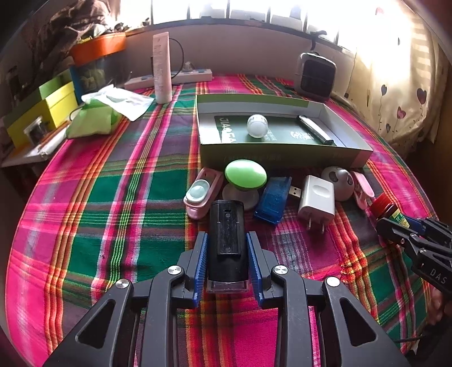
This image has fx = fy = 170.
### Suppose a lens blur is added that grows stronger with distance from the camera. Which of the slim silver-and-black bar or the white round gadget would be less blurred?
the white round gadget

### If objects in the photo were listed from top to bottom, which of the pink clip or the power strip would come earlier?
the power strip

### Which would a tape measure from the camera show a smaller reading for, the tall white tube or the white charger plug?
the white charger plug

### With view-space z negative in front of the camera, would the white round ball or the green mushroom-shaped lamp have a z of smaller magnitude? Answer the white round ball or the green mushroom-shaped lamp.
the green mushroom-shaped lamp

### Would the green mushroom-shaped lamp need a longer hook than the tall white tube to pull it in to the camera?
no

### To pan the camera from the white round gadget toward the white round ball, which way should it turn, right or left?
left

